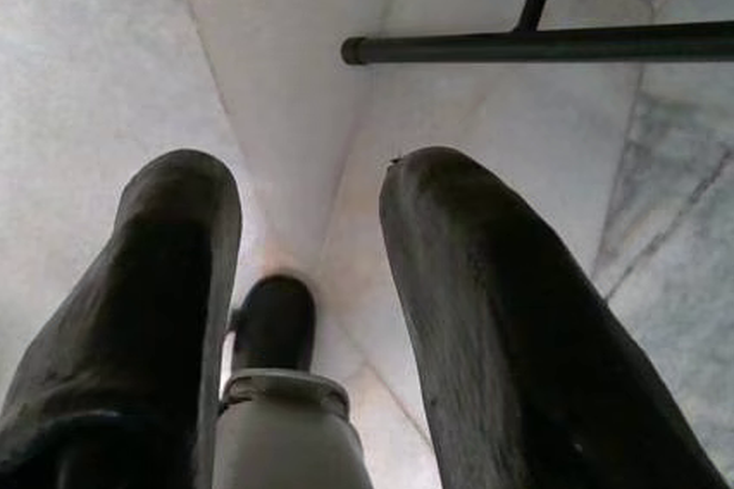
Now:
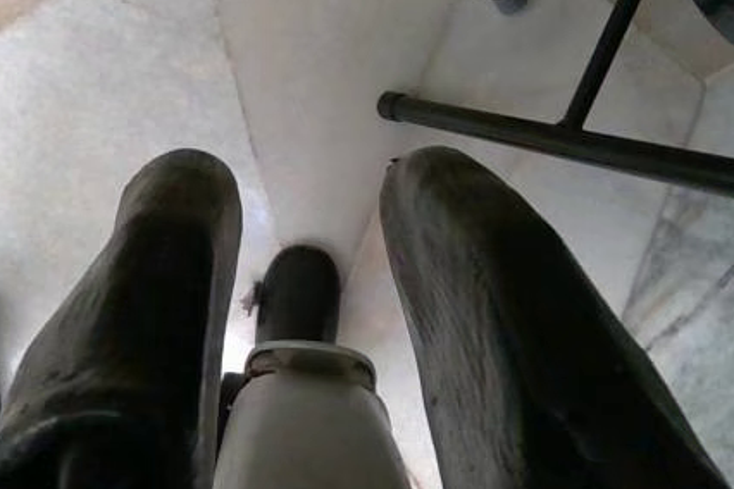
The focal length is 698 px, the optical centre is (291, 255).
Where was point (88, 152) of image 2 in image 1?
[62, 122]
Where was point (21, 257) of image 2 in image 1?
[3, 235]
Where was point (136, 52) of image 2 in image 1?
[102, 21]
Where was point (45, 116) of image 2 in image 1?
[17, 90]
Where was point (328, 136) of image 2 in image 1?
[296, 87]
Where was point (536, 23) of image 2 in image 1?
out of view
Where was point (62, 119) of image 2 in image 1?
[34, 92]
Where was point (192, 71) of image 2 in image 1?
[158, 34]
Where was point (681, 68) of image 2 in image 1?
out of view
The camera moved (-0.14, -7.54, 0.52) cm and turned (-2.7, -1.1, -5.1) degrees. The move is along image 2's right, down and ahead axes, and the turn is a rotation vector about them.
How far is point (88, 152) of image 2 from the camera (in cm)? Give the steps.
In image 1: (62, 122)
Lens distortion: small
With the camera's turn undone = (62, 122) rotated by (2.7, 1.1, 5.1) degrees = (89, 69)
Disparity in y = 69 - 152 = -83 px
Pixels from centre = 69 - 255 = -186 px
Depth = (focal length × move down - pixels from centre × move ahead) / disparity = (698 × (-7.54) - (-186) × 0.52) / (-83) = (-5262.92 - (-96.72)) / (-83) = -5166.2 / (-83) = 62.2 cm
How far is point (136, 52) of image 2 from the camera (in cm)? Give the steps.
In image 1: (102, 21)
Lens distortion: small
With the camera's turn undone = (102, 21) rotated by (2.7, 1.1, 5.1) degrees = (136, -31)
Disparity in y = -31 - 52 = -83 px
Pixels from centre = -31 - 255 = -286 px
Depth = (focal length × move down - pixels from centre × move ahead) / disparity = (698 × (-7.54) - (-286) × 0.52) / (-83) = (-5262.92 - (-148.72)) / (-83) = -5114.2 / (-83) = 61.6 cm
